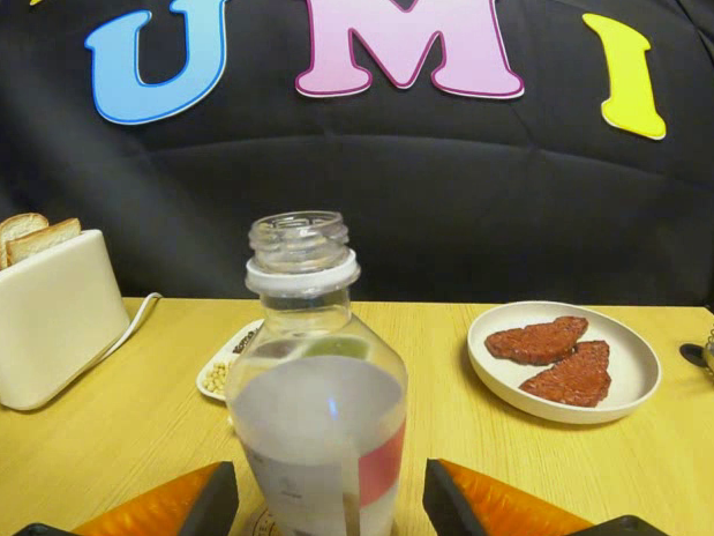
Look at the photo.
The cream toaster located at (x=38, y=329) — depth?
A. 161mm
B. 282mm
B

Taking the wooden table located at (x=128, y=439) as the closer one, how much farther is the white plate located at (x=563, y=360)?
A. 69mm
B. 102mm
A

Of the small dish located at (x=218, y=364) and point (x=223, y=43), which one is farther from the camera?
A. the small dish located at (x=218, y=364)
B. point (x=223, y=43)
B

camera distance: point (x=384, y=293) less than point (x=164, y=415)?
A. No
B. Yes
A

what is distance between the white plate located at (x=563, y=360) and the small dish located at (x=218, y=364)
A. 523mm
B. 338mm
B

